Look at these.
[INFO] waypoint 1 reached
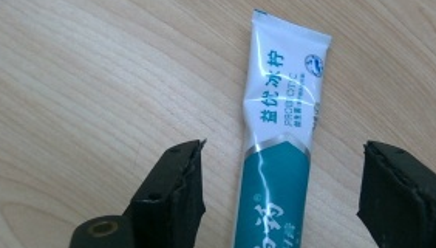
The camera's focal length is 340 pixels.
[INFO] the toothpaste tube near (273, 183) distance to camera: 150 millimeters.
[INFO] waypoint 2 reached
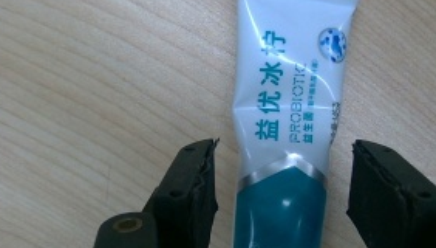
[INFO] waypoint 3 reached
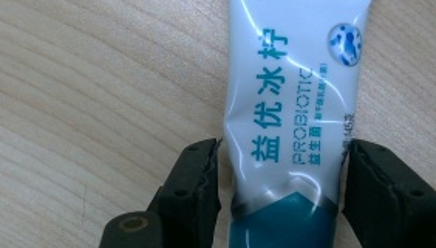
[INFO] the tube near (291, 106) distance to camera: 98 millimeters.
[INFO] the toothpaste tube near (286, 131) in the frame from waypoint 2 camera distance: 117 millimeters.
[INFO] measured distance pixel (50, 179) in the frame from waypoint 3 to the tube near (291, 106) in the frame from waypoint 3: 88 millimeters.
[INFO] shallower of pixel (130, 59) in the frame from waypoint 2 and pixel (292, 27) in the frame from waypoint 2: Pixel (292, 27) in the frame from waypoint 2.
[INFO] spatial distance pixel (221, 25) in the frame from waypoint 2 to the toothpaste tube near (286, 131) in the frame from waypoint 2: 51 millimeters.
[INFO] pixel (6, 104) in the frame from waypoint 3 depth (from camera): 123 millimeters.
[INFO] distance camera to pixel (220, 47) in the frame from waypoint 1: 189 millimeters.
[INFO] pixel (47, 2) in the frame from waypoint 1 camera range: 193 millimeters.
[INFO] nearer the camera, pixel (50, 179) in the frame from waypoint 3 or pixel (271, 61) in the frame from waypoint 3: Pixel (271, 61) in the frame from waypoint 3.
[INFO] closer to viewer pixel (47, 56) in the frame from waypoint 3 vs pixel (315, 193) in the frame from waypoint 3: Pixel (315, 193) in the frame from waypoint 3.
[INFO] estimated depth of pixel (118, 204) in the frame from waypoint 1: 169 millimeters.
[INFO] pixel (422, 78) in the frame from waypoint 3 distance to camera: 107 millimeters.
